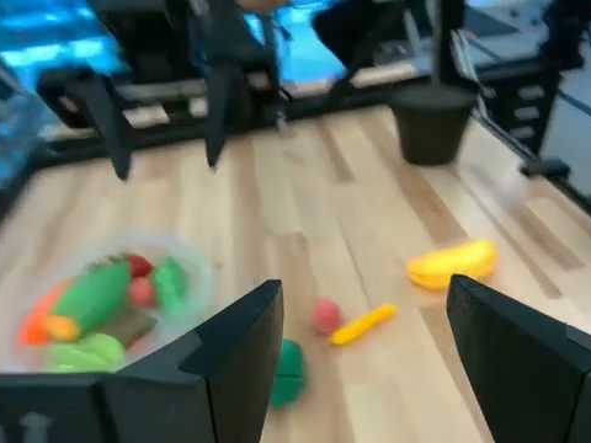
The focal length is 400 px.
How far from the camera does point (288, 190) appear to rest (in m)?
0.551

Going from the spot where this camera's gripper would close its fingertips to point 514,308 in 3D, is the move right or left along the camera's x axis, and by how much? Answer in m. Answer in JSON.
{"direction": "right", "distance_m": 0.028}

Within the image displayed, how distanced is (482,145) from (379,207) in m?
0.214

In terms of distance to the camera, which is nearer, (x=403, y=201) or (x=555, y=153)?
(x=403, y=201)

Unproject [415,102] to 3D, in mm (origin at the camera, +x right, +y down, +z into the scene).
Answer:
(149, -148, 487)

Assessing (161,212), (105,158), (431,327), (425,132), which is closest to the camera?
(431,327)

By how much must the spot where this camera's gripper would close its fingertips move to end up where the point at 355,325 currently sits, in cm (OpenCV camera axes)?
(3.5, 7.2, 24.3)

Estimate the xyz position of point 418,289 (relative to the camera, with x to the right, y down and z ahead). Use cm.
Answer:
(12.1, 6.7, 38.4)

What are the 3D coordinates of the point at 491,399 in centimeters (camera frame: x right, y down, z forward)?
(4.1, 3.8, 8.0)

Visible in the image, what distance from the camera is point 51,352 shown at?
33.3 cm

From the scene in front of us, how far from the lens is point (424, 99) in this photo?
1.617 ft

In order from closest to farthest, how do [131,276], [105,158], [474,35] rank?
[131,276]
[105,158]
[474,35]

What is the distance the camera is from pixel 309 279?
16.40 inches

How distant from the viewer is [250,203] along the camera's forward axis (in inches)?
21.23

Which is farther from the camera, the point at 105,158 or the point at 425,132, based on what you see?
the point at 105,158

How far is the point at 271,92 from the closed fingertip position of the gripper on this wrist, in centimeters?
28.0

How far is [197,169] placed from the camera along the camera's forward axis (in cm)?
63.1

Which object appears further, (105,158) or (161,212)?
(105,158)

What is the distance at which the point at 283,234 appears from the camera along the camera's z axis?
48.1 centimetres

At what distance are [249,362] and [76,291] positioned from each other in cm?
35.8

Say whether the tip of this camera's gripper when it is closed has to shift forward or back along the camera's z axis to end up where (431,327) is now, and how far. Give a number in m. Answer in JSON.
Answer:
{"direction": "forward", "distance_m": 0.240}

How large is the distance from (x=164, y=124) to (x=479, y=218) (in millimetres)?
560

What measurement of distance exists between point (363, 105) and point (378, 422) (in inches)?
22.42

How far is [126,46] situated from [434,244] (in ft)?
1.127

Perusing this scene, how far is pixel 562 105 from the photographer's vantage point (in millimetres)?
2535

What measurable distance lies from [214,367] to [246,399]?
0.019m

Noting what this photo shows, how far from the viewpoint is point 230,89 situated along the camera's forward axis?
32.1 cm
